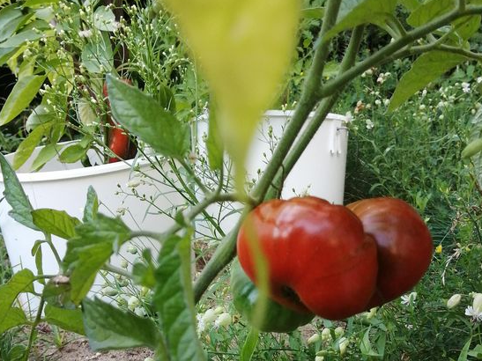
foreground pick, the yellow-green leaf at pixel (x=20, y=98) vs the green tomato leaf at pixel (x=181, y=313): green tomato leaf
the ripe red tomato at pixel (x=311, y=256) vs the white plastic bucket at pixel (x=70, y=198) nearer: ripe red tomato
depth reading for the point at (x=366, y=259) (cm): 55.1
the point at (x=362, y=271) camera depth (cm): 54.9
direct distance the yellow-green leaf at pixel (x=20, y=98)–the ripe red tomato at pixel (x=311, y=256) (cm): 83.2
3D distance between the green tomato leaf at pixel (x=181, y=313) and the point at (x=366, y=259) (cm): 14.0
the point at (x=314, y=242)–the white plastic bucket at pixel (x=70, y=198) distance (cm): 81.2
